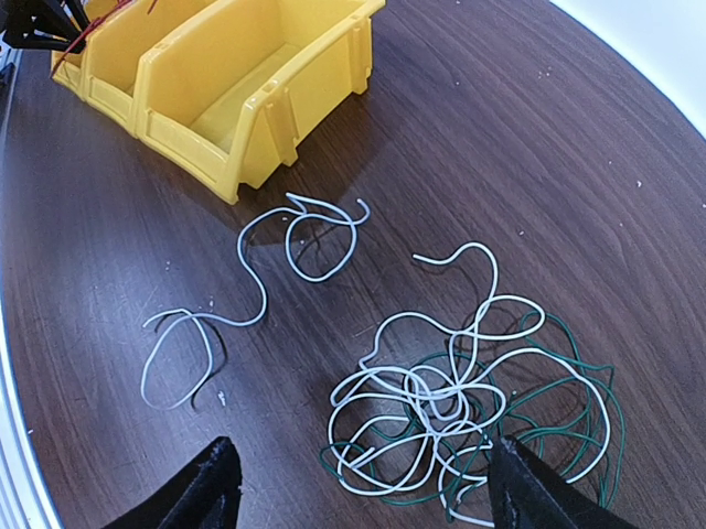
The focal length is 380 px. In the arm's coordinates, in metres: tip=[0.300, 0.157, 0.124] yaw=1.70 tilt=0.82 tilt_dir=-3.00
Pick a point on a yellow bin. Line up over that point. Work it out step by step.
Yellow bin: at (224, 88)
Spot straight below the gripper: (368, 438)
Error right in the picture ≈ -0.118 m
Error up in the picture ≈ 0.266 m
Picture right, in the arm's axes = (cos(yaw), sin(yaw)) = (cos(1.70), sin(1.70)) = (-0.129, 0.992)
Picture up, in the arm's axes = (-sin(yaw), cos(yaw)) = (-0.992, -0.129)
Move = error right × picture right + error up × picture up = -0.118 × (-0.129, 0.992) + 0.266 × (-0.992, -0.129) = (-0.249, -0.151) m
New position = tip + move = (0.300, 0.157) + (-0.249, -0.151) = (0.051, 0.006) m
Length of the move = √((-0.249)² + (-0.151)²) = 0.291 m
Already lined up (within 0.02 m)? 0.291 ≥ 0.02, so no
